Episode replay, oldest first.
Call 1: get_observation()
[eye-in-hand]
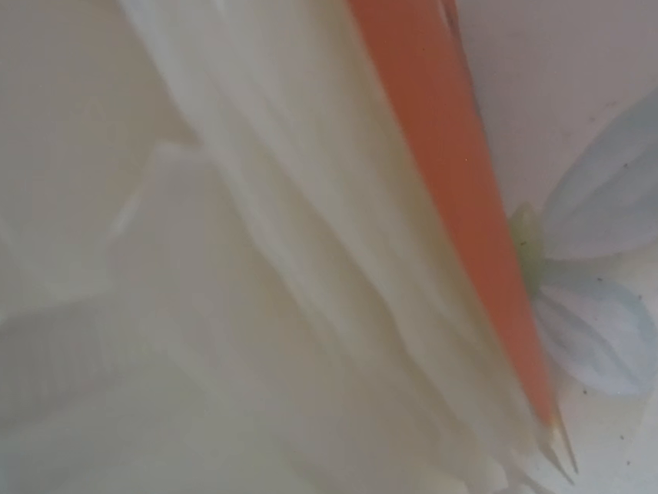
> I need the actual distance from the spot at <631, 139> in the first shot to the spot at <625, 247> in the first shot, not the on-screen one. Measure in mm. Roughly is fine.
~29 millimeters.
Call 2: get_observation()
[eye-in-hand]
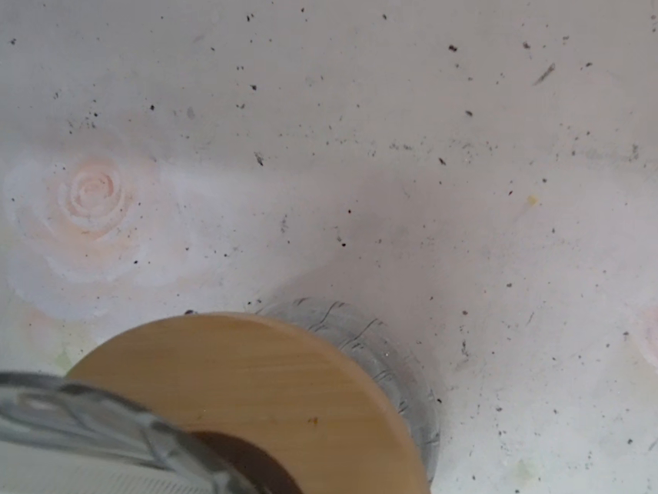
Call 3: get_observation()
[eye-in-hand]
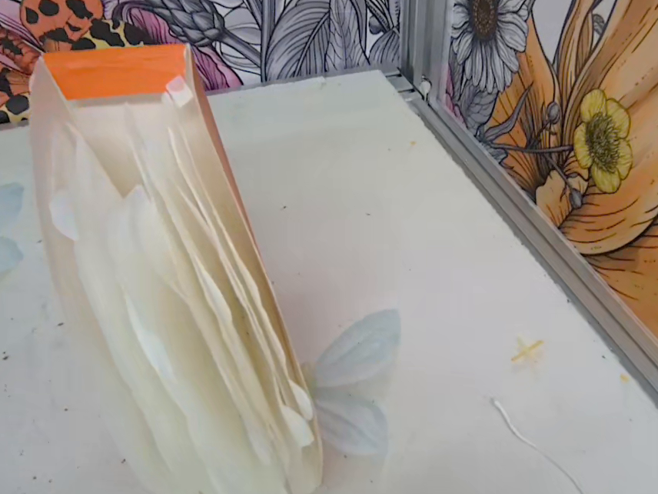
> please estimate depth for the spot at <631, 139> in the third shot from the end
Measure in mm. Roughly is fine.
~139 millimeters.
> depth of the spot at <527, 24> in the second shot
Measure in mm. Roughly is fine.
~224 millimeters.
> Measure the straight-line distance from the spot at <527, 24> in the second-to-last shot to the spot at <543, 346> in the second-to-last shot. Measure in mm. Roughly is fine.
~132 millimeters.
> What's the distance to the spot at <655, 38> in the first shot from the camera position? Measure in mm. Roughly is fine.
~138 millimeters.
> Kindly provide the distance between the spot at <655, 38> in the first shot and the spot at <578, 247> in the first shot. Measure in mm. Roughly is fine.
~59 millimeters.
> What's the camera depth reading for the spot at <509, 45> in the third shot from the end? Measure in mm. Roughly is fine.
~150 millimeters.
